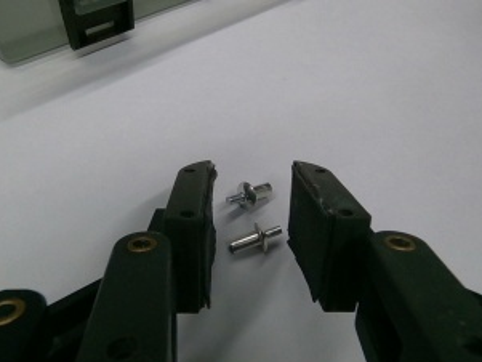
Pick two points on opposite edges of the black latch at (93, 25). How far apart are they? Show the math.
Actual span ≈ 2.7 cm
Opposite edges: (64, 25), (133, 25)
Span in pixels = 133 − 64 = 69 px
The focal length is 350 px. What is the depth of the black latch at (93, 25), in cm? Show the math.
Distance = focal length × actual span / span in pixels = 350 × 2.7 / 69 = 13.7 cm
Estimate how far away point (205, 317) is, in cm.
10.1
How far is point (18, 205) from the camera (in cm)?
10.8
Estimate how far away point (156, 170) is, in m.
0.121
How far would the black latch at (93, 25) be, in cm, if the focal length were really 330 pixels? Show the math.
Distance = focal length × actual span / span in pixels = 330 × 2.7 / 69 = 12.9 cm
